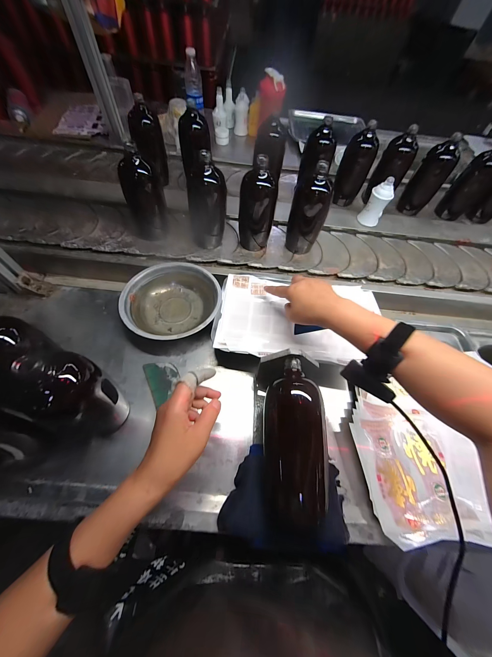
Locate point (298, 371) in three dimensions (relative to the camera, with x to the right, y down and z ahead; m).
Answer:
(0.080, 0.066, 0.361)

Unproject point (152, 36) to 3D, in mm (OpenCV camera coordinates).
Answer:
(-564, -1752, 1416)

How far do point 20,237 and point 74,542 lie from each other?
713mm

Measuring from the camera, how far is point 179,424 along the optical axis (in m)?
0.28

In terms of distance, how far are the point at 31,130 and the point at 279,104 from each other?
0.99 metres

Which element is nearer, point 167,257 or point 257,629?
point 257,629

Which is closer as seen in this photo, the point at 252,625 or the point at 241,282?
the point at 252,625

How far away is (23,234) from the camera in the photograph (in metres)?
0.62

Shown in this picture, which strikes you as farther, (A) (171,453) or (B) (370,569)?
(B) (370,569)

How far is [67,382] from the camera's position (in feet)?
0.92

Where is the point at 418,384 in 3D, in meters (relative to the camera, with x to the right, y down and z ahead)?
(0.196, 0.063, 0.267)

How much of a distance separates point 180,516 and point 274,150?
84.8 centimetres

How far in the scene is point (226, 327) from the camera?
469 millimetres

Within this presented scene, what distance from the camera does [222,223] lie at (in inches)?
23.00

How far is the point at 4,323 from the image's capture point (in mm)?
310

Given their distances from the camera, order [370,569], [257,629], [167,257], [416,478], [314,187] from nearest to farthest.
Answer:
1. [257,629]
2. [416,478]
3. [314,187]
4. [167,257]
5. [370,569]

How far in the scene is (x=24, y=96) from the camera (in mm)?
1076

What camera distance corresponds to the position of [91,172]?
782mm

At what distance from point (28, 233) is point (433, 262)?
1104 mm

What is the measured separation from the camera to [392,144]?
2.196 feet

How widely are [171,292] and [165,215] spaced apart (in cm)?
20.5

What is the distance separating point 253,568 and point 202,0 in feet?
7.80

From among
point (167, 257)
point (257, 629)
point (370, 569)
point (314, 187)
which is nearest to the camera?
point (257, 629)
